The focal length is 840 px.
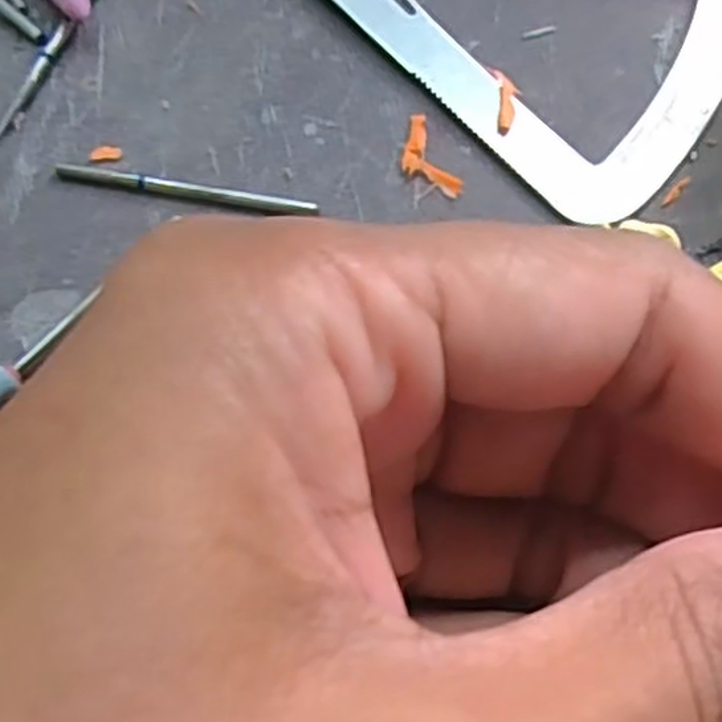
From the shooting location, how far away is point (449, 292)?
8.1 centimetres

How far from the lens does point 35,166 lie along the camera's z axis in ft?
0.482

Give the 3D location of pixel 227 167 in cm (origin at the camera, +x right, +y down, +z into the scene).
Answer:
(-2.3, -3.2, 14.7)

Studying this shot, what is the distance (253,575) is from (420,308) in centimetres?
3.1

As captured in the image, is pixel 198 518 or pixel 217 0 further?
pixel 217 0

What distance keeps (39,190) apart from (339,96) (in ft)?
0.176

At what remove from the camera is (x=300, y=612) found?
0.207 feet

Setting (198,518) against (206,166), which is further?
(206,166)

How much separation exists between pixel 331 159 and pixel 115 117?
0.038 meters

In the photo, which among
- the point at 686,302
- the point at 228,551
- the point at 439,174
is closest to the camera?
the point at 228,551

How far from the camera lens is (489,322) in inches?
3.23

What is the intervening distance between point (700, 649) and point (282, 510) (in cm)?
3.8

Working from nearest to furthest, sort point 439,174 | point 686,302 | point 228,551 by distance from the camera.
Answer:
point 228,551 → point 686,302 → point 439,174

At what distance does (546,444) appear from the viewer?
4.08 inches

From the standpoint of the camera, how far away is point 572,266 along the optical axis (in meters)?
0.085

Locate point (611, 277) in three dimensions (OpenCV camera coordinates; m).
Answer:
(0.024, -0.008, 0.085)

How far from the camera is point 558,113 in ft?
0.495

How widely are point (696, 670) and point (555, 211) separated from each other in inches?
3.54

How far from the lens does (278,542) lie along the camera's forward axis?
0.065 m

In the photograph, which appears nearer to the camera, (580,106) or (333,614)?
(333,614)

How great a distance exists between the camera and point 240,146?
14.9 cm

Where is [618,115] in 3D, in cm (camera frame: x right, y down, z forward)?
(4.3, -4.0, 15.0)

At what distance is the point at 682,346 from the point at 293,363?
40 millimetres
